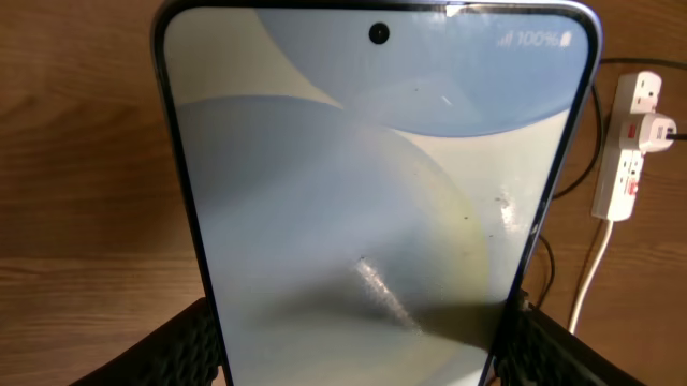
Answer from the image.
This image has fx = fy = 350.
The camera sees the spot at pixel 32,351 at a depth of 0.278 metres.
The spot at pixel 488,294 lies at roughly 0.083 metres from the camera.
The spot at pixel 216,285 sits 0.082 metres from the camera.
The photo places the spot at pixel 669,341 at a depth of 0.690 metres.
